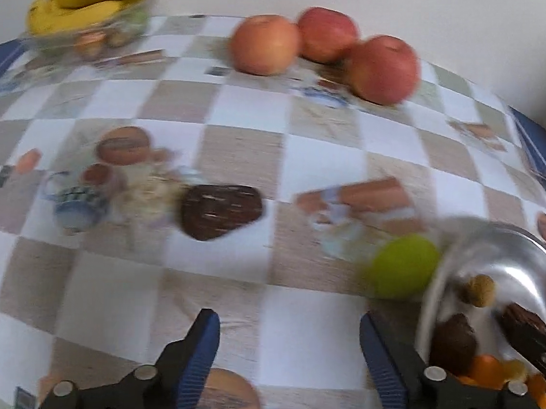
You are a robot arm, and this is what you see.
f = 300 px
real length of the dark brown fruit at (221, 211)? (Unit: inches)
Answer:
2.2
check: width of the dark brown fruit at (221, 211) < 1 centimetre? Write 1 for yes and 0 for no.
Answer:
0
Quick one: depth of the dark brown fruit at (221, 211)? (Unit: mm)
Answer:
170
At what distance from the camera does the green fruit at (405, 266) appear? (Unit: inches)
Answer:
6.6
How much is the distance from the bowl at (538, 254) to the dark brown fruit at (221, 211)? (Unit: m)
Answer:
0.277
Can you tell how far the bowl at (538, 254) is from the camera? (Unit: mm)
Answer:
203
